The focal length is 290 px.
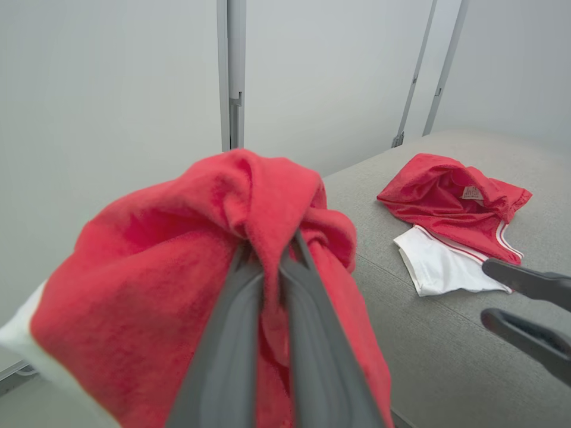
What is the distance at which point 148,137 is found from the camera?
544 mm

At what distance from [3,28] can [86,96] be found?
0.12 m

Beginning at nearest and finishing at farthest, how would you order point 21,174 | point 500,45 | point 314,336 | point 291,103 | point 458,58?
point 314,336 → point 21,174 → point 291,103 → point 500,45 → point 458,58

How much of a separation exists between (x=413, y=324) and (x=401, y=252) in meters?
0.10

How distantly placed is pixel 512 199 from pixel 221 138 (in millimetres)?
580

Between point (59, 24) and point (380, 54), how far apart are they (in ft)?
3.34

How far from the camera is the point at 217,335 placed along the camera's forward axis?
0.06m

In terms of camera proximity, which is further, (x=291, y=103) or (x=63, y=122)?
(x=291, y=103)

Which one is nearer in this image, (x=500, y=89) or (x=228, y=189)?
(x=228, y=189)

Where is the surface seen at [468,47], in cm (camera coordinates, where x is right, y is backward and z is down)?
(76.2, -118.1, -69.6)

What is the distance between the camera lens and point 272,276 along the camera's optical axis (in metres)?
0.08

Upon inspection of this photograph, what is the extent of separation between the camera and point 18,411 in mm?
513

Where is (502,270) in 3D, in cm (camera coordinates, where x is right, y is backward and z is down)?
(11.3, -15.2, 2.9)

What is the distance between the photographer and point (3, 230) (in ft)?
1.39

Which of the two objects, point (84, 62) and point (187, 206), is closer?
point (187, 206)

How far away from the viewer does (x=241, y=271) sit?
0.08 metres

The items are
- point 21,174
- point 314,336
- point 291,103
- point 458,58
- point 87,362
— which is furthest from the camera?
point 458,58

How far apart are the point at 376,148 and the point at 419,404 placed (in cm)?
117.1

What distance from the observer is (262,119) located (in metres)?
0.76

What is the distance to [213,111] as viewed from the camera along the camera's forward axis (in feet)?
2.07

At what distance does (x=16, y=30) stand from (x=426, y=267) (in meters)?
0.63

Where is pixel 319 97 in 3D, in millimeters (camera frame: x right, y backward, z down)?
(104, -898, -363)

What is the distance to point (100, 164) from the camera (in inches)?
19.56
